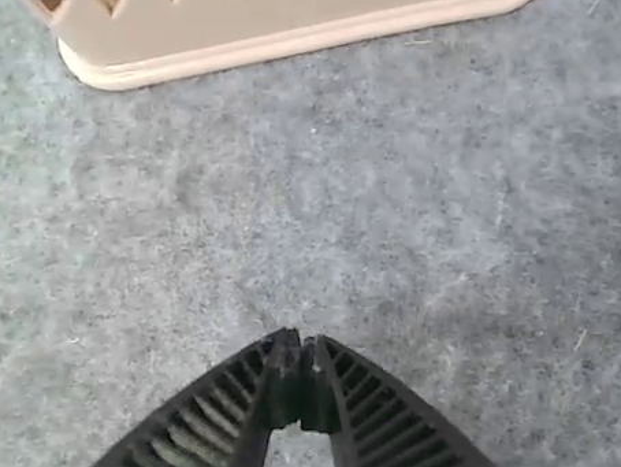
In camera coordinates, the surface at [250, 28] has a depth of 17.6 cm.
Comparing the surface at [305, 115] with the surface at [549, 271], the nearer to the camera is the surface at [549, 271].
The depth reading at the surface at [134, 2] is 16.2 cm.
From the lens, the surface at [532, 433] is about 14.3 cm away.
